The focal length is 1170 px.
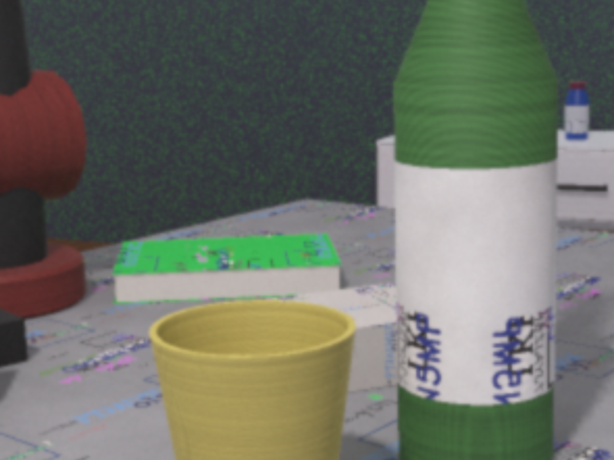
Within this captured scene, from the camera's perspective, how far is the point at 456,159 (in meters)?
0.529

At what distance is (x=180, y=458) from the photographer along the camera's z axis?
49.2cm

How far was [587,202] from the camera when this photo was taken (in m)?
2.226

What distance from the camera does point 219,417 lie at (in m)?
0.467

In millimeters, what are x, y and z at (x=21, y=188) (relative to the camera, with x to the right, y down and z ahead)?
(-215, -31, 872)

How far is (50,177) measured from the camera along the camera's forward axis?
2.906 ft

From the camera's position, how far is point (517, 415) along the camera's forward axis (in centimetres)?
55.4

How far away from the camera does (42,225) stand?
900 mm

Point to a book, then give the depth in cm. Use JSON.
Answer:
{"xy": [225, 269], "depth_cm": 90.3}

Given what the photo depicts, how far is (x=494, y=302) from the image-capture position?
1.771ft

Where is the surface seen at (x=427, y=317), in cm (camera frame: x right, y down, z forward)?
(5.6, 4.1, 55.1)
